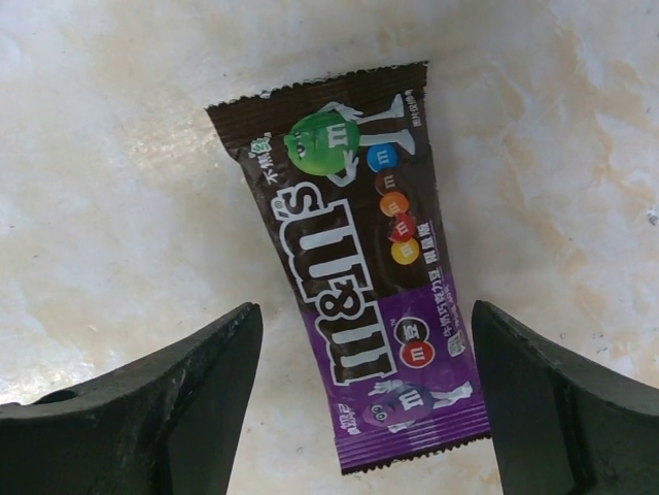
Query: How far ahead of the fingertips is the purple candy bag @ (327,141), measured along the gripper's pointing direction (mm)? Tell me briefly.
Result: The purple candy bag is 28mm ahead.
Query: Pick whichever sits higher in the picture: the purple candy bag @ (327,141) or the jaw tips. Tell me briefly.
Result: The purple candy bag @ (327,141) is higher in the picture.
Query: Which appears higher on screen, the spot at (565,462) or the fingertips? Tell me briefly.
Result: The fingertips are higher in the photo.
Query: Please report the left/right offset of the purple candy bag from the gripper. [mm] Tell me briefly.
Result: Should be 11mm left.
